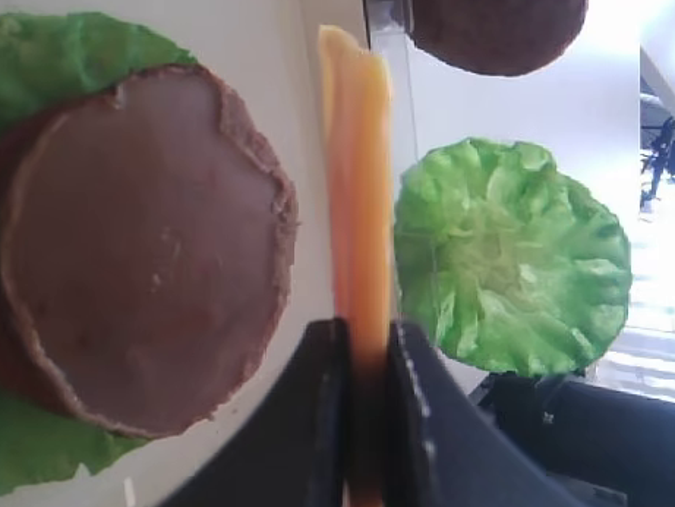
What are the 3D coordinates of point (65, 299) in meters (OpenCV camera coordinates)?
(-0.059, 0.010, 0.161)

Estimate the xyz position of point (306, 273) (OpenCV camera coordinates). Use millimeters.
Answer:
(-13, 8, 295)

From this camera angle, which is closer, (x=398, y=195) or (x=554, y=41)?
(x=554, y=41)

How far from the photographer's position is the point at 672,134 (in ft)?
4.455

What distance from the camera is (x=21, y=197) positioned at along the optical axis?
0.151 m

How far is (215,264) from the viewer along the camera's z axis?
192 millimetres

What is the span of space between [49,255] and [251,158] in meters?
0.063

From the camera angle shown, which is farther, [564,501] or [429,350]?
[429,350]

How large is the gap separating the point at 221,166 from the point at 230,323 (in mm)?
43

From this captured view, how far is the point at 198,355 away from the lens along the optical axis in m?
0.191

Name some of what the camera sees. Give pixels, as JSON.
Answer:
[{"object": "slice", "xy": [360, 202]}]

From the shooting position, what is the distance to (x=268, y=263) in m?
0.207

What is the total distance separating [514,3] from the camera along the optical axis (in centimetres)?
27.8

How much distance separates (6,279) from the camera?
15.1 cm

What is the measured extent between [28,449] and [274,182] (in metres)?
0.091

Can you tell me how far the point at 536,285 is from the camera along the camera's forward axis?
0.329 m

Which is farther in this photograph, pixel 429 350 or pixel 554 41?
pixel 554 41

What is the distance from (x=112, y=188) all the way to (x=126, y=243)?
0.54 inches
